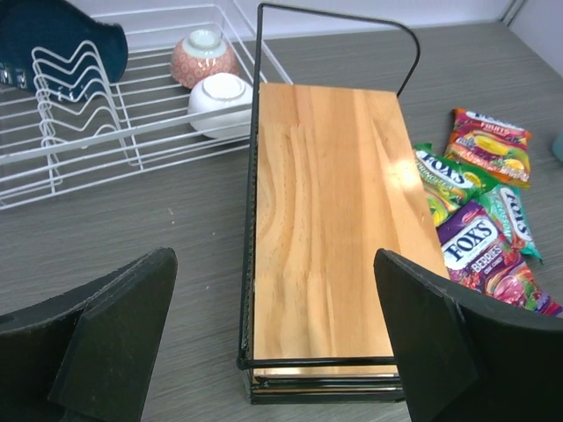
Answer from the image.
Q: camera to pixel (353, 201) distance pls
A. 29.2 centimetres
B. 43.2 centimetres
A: A. 29.2 centimetres
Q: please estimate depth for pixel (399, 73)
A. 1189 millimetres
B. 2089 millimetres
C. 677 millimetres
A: C. 677 millimetres
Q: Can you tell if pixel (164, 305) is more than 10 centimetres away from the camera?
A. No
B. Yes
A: B. Yes
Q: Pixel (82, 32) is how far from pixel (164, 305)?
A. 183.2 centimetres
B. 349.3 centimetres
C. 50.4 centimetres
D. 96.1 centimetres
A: C. 50.4 centimetres
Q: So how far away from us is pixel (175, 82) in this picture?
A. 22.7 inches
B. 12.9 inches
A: A. 22.7 inches
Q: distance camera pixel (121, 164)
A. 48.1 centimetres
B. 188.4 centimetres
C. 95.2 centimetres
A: A. 48.1 centimetres
